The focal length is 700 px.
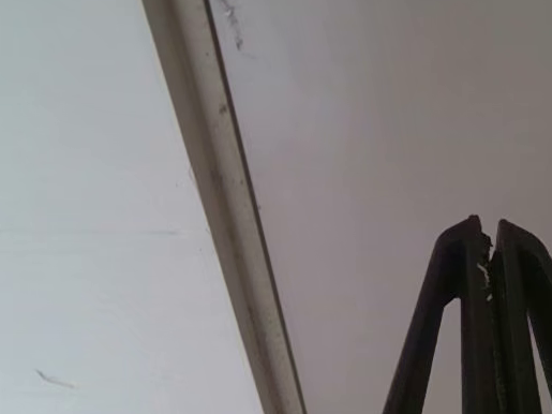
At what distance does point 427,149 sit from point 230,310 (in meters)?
0.251

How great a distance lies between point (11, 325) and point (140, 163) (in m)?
0.280

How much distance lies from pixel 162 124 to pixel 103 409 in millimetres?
401

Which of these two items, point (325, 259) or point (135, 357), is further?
point (135, 357)

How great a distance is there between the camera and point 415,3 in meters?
0.504

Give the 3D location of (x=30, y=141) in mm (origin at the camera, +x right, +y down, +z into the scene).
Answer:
(-190, -50, 626)

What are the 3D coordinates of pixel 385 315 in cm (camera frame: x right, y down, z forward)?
(10.8, 10.7, 69.0)

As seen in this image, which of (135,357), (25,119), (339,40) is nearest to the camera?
(339,40)

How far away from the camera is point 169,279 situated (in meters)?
0.684

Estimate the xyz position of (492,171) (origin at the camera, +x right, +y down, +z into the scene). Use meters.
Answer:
(0.177, -0.031, 0.564)

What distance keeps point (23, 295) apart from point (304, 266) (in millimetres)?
279

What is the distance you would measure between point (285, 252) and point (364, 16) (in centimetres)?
24.2

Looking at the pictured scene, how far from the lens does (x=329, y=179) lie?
61.1cm

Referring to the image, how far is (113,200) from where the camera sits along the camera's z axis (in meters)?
0.643

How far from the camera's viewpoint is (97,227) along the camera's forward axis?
66.7 centimetres

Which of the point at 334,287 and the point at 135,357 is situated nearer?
the point at 334,287

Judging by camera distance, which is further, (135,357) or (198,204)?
(135,357)

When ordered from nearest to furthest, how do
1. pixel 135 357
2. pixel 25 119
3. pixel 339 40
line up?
pixel 339 40, pixel 25 119, pixel 135 357

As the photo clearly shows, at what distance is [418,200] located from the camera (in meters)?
0.600

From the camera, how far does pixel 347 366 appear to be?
29.46 inches

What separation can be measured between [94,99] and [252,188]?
0.142 metres

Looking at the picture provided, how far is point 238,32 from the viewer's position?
0.554 metres

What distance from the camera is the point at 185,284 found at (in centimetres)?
68.3
